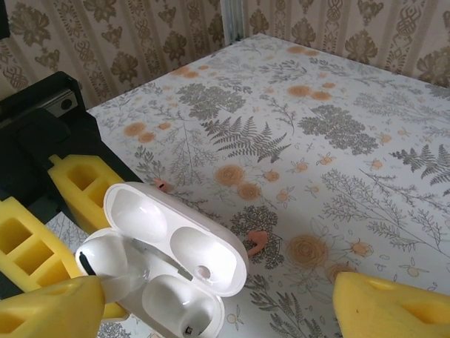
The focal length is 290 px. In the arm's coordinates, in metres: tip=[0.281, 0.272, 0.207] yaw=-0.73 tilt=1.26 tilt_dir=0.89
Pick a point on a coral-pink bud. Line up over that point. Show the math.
Coral-pink bud: pixel (257, 242)
Going straight down, the gripper lands at: (219, 288)
Offset right in the picture ≈ 0.020 m
Offset up in the picture ≈ 0.137 m
Picture right, in the arm's axes = (cos(yaw), sin(yaw)) = (cos(-0.73), sin(-0.73)) = (0.745, -0.667)
Picture up, in the arm's axes = (-sin(yaw), cos(yaw)) = (0.667, 0.745)
Move = offset right * picture right + offset up * picture up = 0.020 * (0.745, -0.667) + 0.137 * (0.667, 0.745) = (0.106, 0.089) m
New position = tip + move = (0.281, 0.272) + (0.106, 0.089) = (0.387, 0.361) m
Length of the move = sqrt(0.106^2 + 0.089^2) = 0.138 m
Lined up before the move (within 0.02 m)? 0.138 >= 0.02, so no
